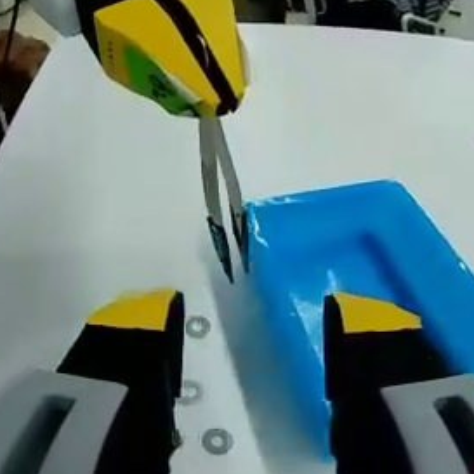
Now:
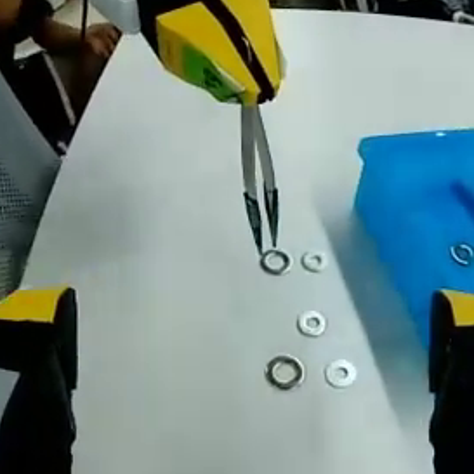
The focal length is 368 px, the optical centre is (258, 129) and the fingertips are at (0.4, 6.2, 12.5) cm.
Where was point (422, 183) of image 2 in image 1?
[328, 236]
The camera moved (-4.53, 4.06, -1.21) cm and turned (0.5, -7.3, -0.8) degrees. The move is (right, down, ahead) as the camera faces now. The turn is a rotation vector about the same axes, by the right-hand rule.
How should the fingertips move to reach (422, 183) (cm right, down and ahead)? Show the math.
Same point in image 1: (328, 236)
Lens distortion: noticeable, but triangulation still works here
Without the rotation = (328, 236) rotated by (-0.5, 7.3, 0.8) degrees = (377, 244)
Parallax in y = 244 - 183 = 61 px
Pixels from centre = 244 - 129 = 115 px
Depth = (focal length * move down - pixels from centre * move ahead) / parallax = (368 * 4.06 - 115 * (-1.21)) / 61 = (1494.08 - (-139.15)) / 61 = 1633.23 / 61 = 26.8 cm
Right of the camera ~ 12.9 cm
Down from the camera ~ 4.3 cm
From the fingertips = (right, down, depth) - fingertips = (12.9, 4.3, 26.8) - (0.4, 6.2, 12.5) = (12.5, -1.9, 14.3) cm
If I closed now, would that point be between the fingertips? no
